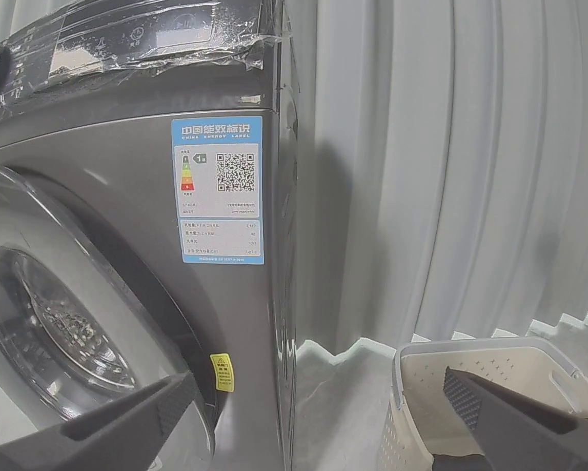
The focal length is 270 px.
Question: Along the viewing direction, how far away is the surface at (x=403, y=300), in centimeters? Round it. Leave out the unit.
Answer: 83

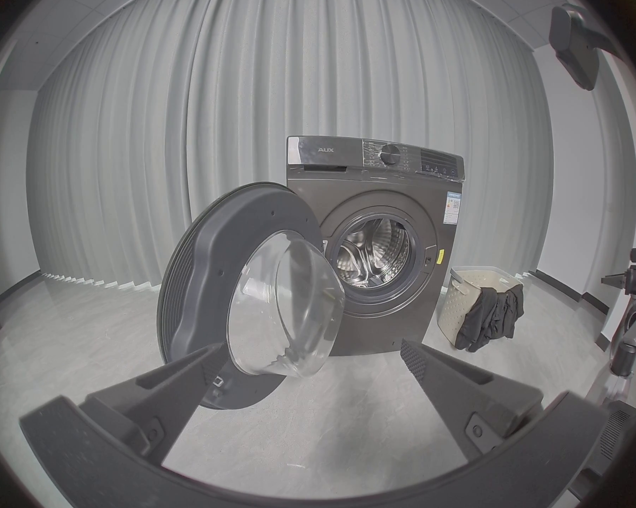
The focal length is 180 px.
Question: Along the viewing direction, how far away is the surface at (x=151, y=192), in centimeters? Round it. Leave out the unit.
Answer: 89

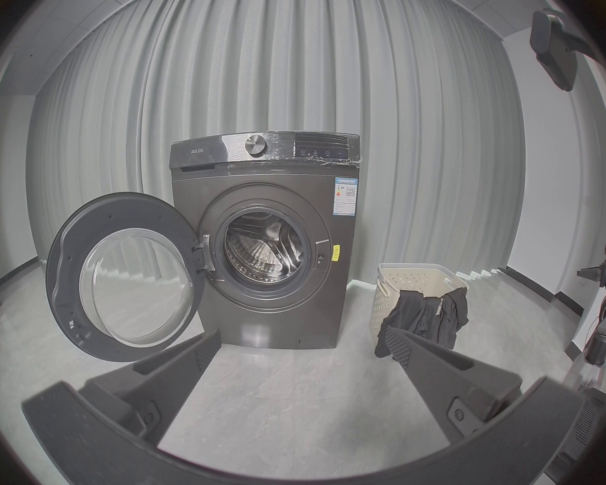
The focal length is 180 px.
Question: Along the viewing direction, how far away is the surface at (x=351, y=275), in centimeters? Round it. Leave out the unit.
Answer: 124

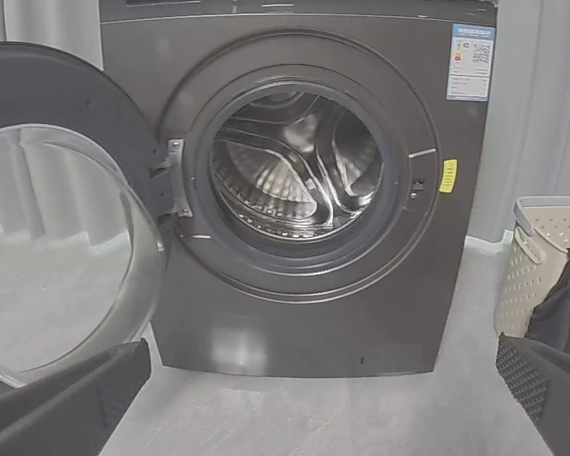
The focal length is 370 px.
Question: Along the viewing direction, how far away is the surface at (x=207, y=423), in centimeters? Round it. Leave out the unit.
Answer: 71

